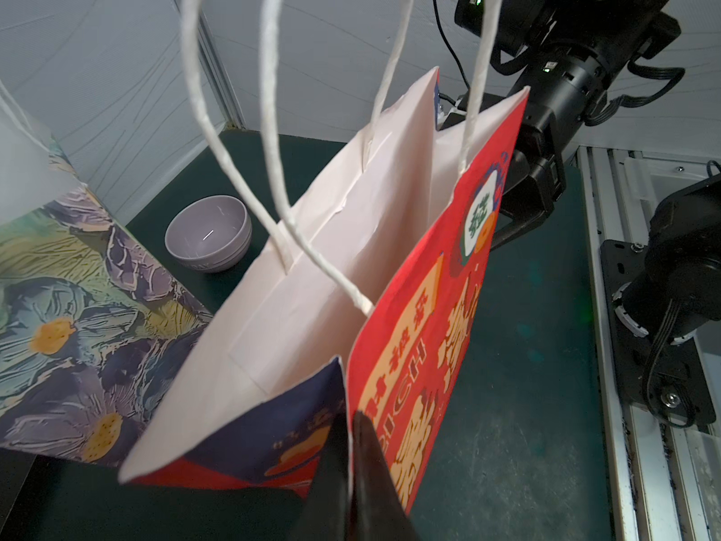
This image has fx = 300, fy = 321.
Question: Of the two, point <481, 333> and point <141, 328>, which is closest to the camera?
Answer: point <141, 328>

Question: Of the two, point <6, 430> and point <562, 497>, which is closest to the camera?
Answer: point <6, 430>

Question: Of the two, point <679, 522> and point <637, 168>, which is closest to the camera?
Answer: point <679, 522>

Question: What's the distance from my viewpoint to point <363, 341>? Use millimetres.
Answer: 78 mm

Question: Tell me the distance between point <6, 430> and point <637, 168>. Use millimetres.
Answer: 727 mm

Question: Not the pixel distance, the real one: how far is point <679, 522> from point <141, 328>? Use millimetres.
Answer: 430 mm

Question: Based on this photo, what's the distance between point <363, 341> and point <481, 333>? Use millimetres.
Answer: 314 mm

